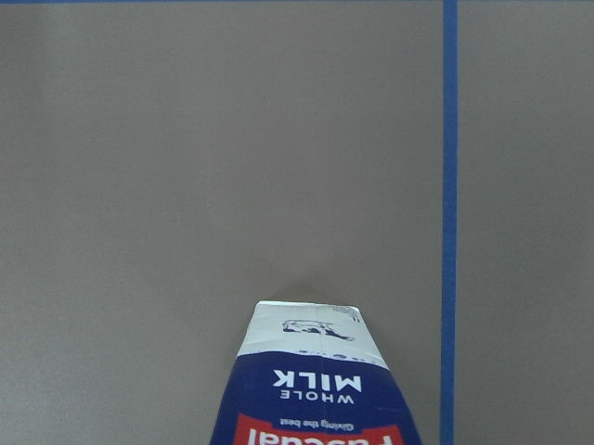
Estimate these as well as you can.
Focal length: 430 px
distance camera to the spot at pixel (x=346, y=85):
30 cm.
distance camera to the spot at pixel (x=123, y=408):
32 cm.
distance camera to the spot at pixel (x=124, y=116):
31 cm.
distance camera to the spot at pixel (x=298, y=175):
31 cm.
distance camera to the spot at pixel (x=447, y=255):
31 cm.
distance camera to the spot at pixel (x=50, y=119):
31 cm.
